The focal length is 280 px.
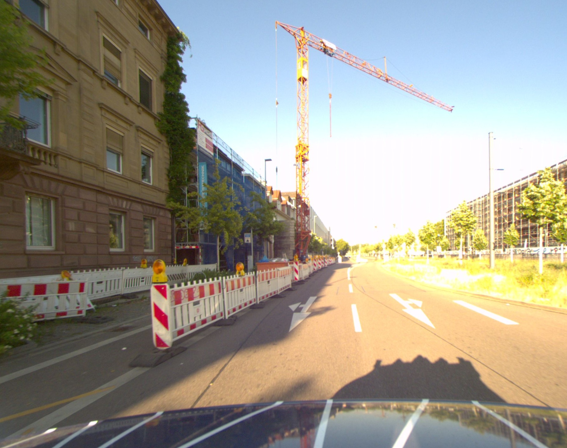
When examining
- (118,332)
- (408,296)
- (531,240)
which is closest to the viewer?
(118,332)

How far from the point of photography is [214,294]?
21.8 feet

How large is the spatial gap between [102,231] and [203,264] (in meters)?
5.93

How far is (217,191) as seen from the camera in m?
15.1

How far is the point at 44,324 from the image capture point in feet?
23.9

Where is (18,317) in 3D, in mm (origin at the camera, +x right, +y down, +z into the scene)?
(-4755, 1778, 5946)

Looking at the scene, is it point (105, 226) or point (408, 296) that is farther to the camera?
point (105, 226)

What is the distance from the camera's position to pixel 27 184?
1089cm

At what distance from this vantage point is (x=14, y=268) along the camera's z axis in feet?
33.3

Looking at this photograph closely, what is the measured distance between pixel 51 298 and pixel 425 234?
1280 inches

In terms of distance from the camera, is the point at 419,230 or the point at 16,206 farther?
the point at 419,230

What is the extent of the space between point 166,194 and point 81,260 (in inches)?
271

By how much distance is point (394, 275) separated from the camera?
729 inches

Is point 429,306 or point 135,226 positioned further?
point 135,226

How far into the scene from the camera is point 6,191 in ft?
33.8

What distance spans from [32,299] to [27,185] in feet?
17.4

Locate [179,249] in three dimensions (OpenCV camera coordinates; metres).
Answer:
(-5.94, 1.62, 18.05)

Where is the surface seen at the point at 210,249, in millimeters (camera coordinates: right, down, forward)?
(-4449, 1746, 19249)

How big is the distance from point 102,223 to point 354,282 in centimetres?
1222

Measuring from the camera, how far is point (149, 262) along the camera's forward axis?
16.1 m

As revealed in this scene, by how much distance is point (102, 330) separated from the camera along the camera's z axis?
7540 mm

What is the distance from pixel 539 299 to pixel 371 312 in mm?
4702

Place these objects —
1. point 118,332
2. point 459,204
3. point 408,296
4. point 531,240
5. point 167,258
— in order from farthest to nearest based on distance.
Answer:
point 531,240 → point 459,204 → point 167,258 → point 408,296 → point 118,332
